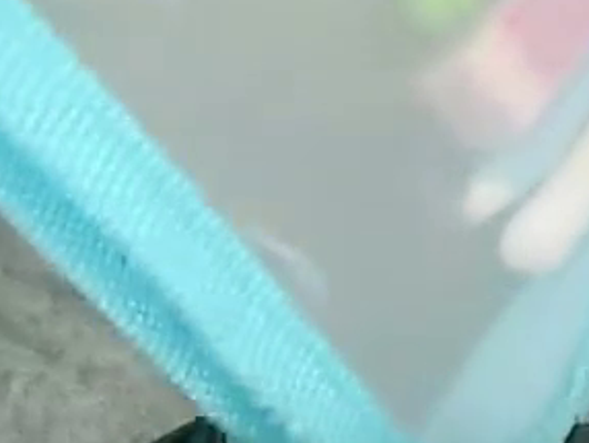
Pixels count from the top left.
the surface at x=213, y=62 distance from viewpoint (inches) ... 6.9
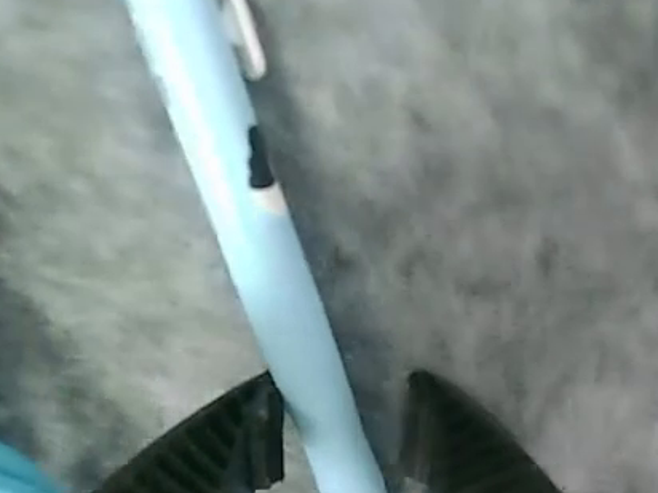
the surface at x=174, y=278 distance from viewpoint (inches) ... 4.5
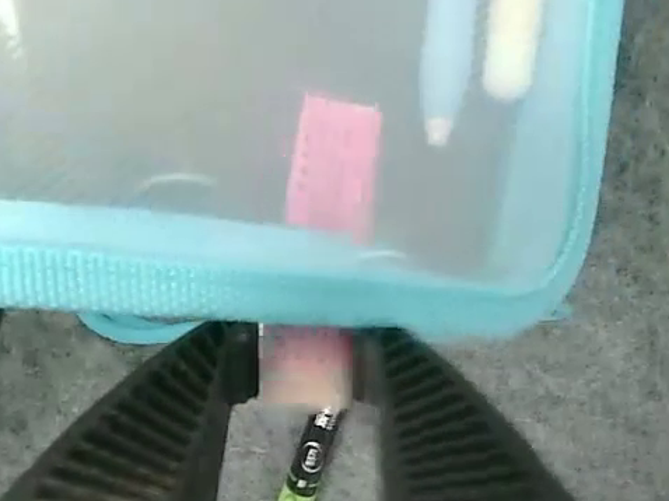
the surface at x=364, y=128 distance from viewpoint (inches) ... 6.8
